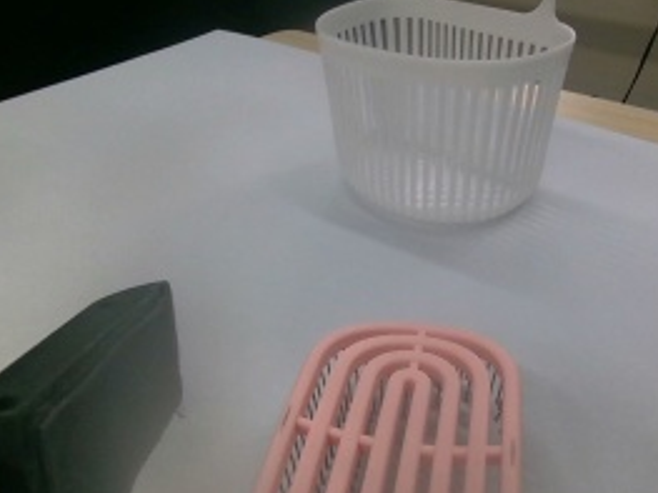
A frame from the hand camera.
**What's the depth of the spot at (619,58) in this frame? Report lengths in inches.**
53.3

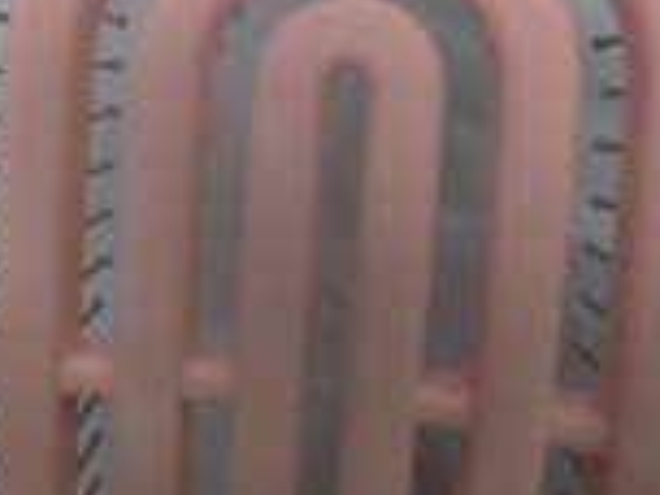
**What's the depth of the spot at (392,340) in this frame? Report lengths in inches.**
2.7

